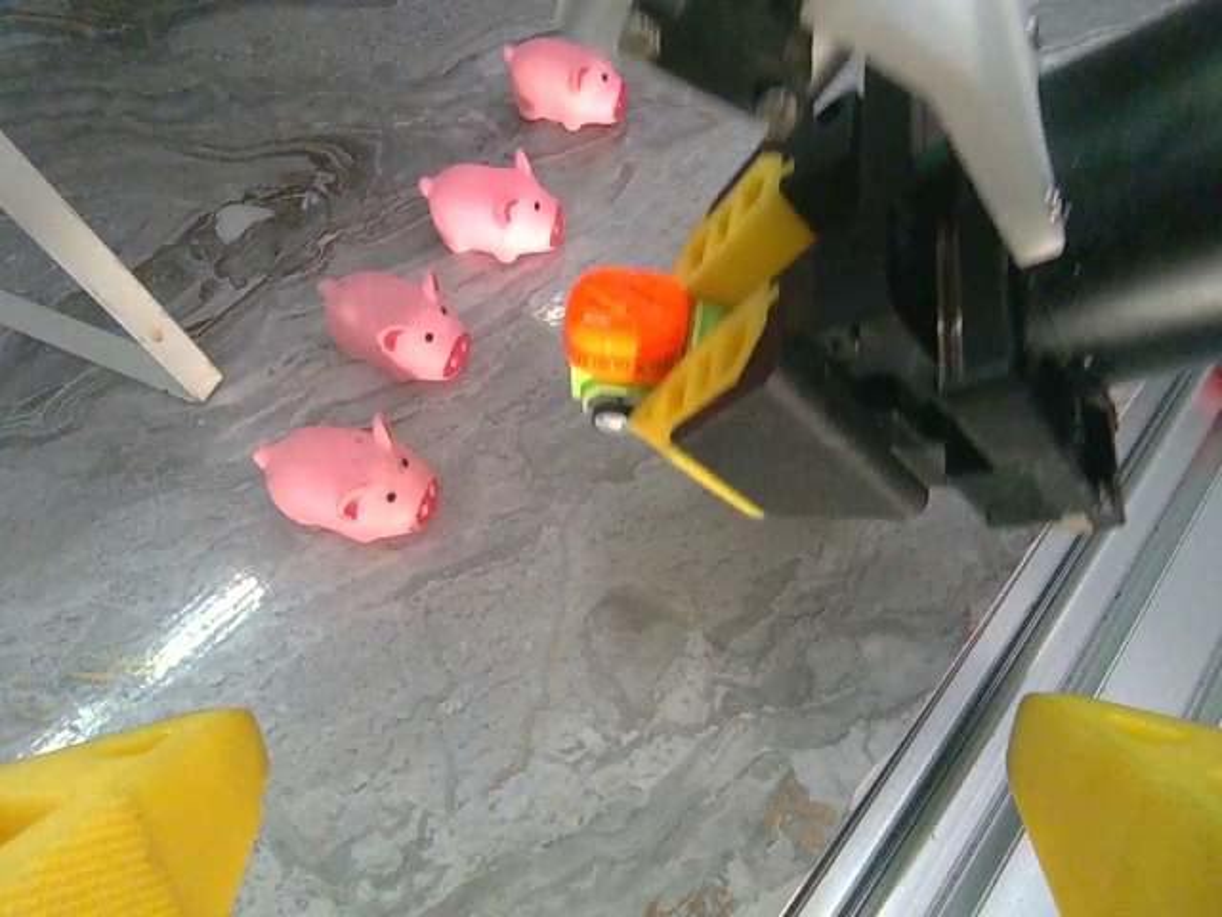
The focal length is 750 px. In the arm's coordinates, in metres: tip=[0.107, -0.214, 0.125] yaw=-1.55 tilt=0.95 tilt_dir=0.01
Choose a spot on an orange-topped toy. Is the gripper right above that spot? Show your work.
Orange-topped toy: at (634, 319)
Spot straight below the gripper: (620, 807)
Gap right in the image ~ 0.002 m
Gap up in the image ~ 0.098 m
Image right, in the arm's axes = (cos(yaw), sin(yaw)) = (cos(-1.55), sin(-1.55)) = (0.021, -1.000)
Image up, in the arm's axes = (-sin(yaw), cos(yaw)) = (1.000, 0.021)
Move = gap right * image right + gap up * image up = 0.002 * (0.021, -1.000) + 0.098 * (1.000, 0.021) = (0.098, 0.000) m
Target = tip + move = (0.107, -0.214) + (0.098, 0.000) = (0.205, -0.214) m
Distance to move = sqrt(0.098**2 + 0.000**2) = 0.098 m
Lined up (within 0.02 m)? 0.098 >= 0.02, so no
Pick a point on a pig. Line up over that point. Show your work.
Pig: at (392, 323)
Spot straight below the gripper: (620, 807)
Gap right in the image ~ -0.072 m
Gap up in the image ~ 0.134 m
Image right, in the arm's axes = (cos(yaw), sin(yaw)) = (cos(-1.55), sin(-1.55)) = (0.021, -1.000)
Image up, in the arm's axes = (-sin(yaw), cos(yaw)) = (1.000, 0.021)
Move = gap right * image right + gap up * image up = -0.072 * (0.021, -1.000) + 0.134 * (1.000, 0.021) = (0.132, 0.075) m
Target = tip + move = (0.107, -0.214) + (0.132, 0.075) = (0.239, -0.139) m
Distance to move = sqrt(0.132**2 + 0.075**2) = 0.152 m
Already lined up (within 0.02 m)? 0.152 >= 0.02, so no
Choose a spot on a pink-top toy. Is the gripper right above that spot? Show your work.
Pink-top toy: at (499, 211)
Spot straight below the gripper: (620, 807)
Gap right in the image ~ -0.043 m
Gap up in the image ~ 0.181 m
Image right, in the arm's axes = (cos(yaw), sin(yaw)) = (cos(-1.55), sin(-1.55)) = (0.021, -1.000)
Image up, in the arm's axes = (-sin(yaw), cos(yaw)) = (1.000, 0.021)
Move = gap right * image right + gap up * image up = -0.043 * (0.021, -1.000) + 0.181 * (1.000, 0.021) = (0.180, 0.047) m
Target = tip + move = (0.107, -0.214) + (0.180, 0.047) = (0.287, -0.167) m
Distance to move = sqrt(0.180**2 + 0.047**2) = 0.186 m
Lined up (within 0.02 m)? 0.186 >= 0.02, so no
